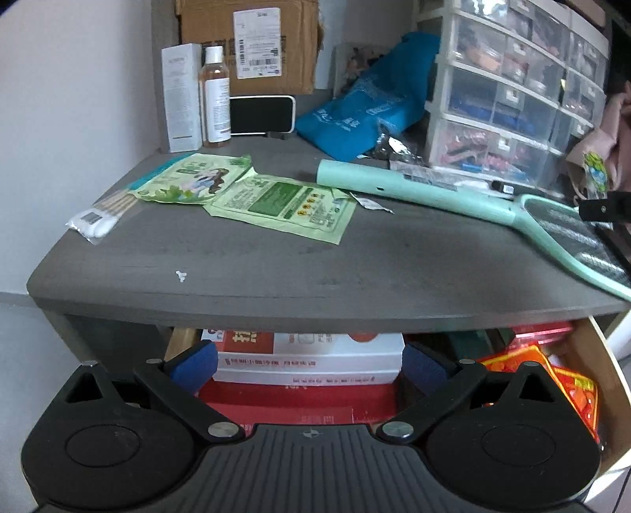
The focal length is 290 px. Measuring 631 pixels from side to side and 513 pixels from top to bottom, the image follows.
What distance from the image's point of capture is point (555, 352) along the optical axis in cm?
25.0

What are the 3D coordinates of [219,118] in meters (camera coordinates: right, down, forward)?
(-0.143, -0.230, 0.386)

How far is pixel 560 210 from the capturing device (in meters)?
0.303

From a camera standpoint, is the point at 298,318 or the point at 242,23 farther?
the point at 242,23

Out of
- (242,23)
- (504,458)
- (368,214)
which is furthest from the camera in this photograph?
(242,23)

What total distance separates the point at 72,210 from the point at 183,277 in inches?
32.08

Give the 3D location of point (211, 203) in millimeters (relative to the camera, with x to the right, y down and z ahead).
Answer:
(-99, -65, 267)

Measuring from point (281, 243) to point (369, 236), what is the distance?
0.239 ft

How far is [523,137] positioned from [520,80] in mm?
92

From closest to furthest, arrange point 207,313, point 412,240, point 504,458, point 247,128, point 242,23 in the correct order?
1. point 504,458
2. point 207,313
3. point 412,240
4. point 242,23
5. point 247,128

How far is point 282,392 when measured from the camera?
0.223 m

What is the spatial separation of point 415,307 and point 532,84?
1.357ft

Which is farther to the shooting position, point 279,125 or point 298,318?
point 279,125

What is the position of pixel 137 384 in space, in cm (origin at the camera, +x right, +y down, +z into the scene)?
(-5.8, 3.7, 7.8)

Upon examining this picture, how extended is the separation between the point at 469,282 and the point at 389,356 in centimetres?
8.4

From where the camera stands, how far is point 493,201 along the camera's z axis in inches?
10.50

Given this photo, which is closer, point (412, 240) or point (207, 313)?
point (207, 313)

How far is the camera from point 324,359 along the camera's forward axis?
20.1cm

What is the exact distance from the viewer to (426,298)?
18.9 centimetres

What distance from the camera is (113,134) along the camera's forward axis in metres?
0.542

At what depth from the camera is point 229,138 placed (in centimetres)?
41.9

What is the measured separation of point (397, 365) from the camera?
0.212m

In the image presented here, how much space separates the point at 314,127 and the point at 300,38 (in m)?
0.153
